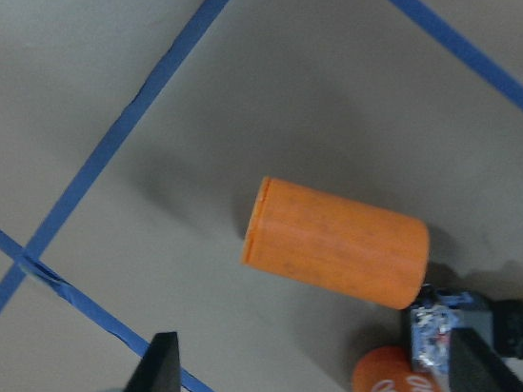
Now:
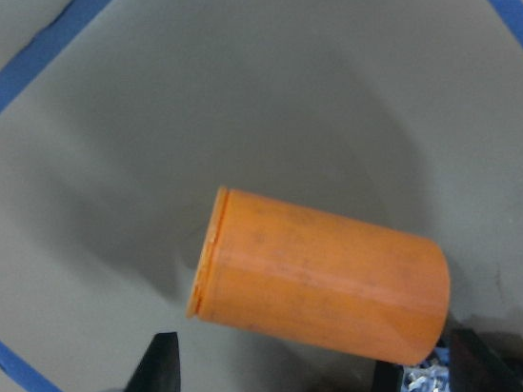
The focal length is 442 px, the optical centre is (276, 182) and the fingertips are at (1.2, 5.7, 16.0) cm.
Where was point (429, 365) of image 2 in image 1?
[431, 306]
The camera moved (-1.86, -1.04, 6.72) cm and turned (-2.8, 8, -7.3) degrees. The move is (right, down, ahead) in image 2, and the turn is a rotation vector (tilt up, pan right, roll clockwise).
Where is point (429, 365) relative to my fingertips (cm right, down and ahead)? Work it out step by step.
Match in image 1: (431, 306)
Lens distortion: small
Corrected for the turn = (431, 306) rotated by (2.8, -8, 7.3) degrees = (349, 293)
Disparity in x = 349 - 429 = -80 px
Pixels from centre = 349 - 276 = 73 px
Depth = (focal length · move right - pixels from centre · move ahead) / disparity = (442 · (-1.86) - 73 · 6.72) / (-80) = (-822.12 - 490.56) / (-80) = -1312.68 / (-80) = 16.4 cm
Right of the camera = (x - centre x) · depth / focal length = (429 - 276) · 16.4 / 442 = 5.7 cm
Down from the camera = (y - centre y) · depth / focal length = (365 - 182) · 16.4 / 442 = 6.8 cm
From the fingertips = (right, down, depth) - fingertips = (5.7, 6.8, 16.4) - (1.2, 5.7, 16.0) = (4.5, 1.1, 0.4) cm
Is that point where the fingertips would close? maybe
